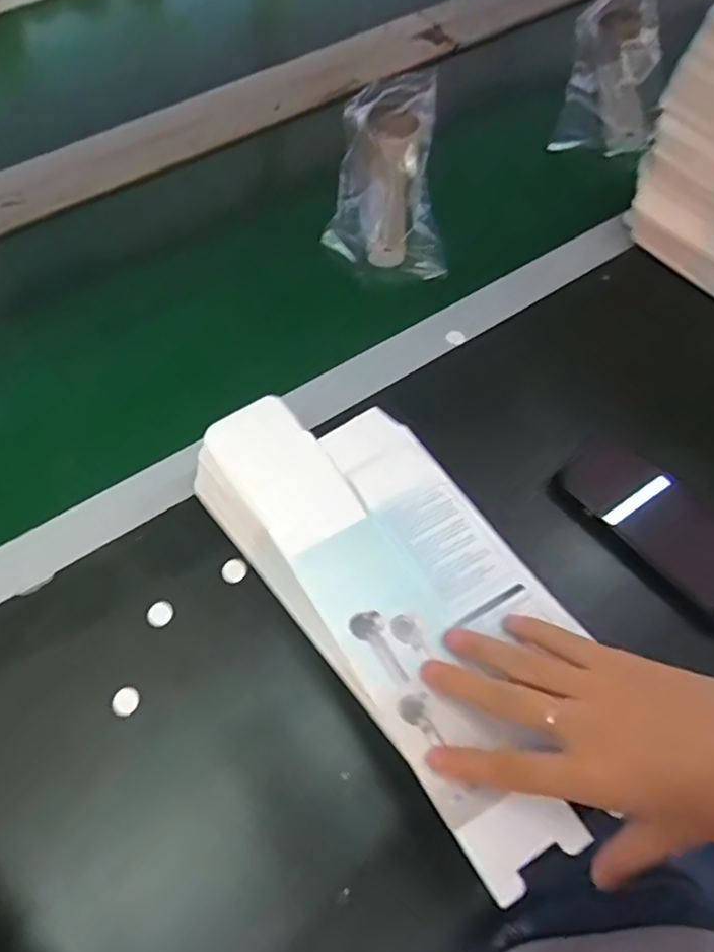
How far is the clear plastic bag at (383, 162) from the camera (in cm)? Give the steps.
Edge pixels: (378, 80), (389, 281)
Real span: about 18.8 cm
Apparent span = sqrt((389 - 378)^2 + (281 - 80)^2) = 201 px
Focal length: about 630 px
Distance from the camera = focal length * real span / apparent span = 630 * 18.8 / 201 = 58.9 cm
